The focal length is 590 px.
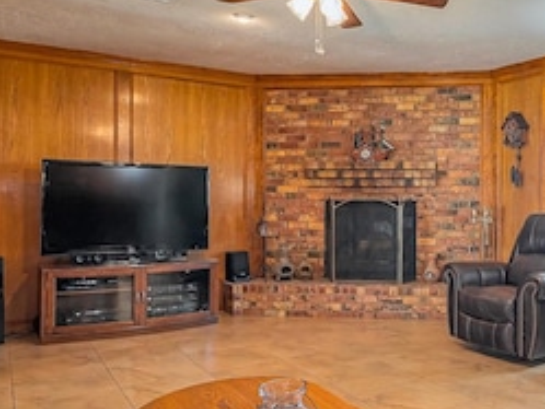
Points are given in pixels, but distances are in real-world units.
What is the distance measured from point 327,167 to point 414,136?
3.11 feet

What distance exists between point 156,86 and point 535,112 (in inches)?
139

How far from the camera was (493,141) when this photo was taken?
5418 mm

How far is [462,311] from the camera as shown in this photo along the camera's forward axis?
163 inches

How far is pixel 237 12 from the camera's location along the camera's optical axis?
4.28m

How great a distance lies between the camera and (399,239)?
573 cm

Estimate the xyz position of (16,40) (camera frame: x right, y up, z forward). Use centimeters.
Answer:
(-192, 132, 550)

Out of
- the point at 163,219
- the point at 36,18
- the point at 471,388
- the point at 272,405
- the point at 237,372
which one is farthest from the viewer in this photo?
the point at 163,219

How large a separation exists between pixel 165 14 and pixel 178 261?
2194 mm

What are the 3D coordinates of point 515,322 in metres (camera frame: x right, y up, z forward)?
(1.63, -0.80, 3.71)

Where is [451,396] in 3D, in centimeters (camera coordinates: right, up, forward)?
(102, -109, 322)

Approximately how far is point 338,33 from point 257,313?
9.20 ft

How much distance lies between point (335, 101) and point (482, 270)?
254 cm

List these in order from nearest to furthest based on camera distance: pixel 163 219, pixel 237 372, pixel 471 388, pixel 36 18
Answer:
pixel 471 388, pixel 237 372, pixel 36 18, pixel 163 219

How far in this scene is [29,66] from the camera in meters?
5.66

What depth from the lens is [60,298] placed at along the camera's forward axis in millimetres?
5366

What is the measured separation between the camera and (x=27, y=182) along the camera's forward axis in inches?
225

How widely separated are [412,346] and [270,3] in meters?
2.65

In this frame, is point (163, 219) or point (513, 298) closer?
point (513, 298)

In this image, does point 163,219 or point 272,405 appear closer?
point 272,405

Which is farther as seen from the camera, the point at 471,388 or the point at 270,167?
the point at 270,167

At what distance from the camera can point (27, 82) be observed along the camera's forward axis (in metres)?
5.66

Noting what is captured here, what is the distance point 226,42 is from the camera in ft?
16.8
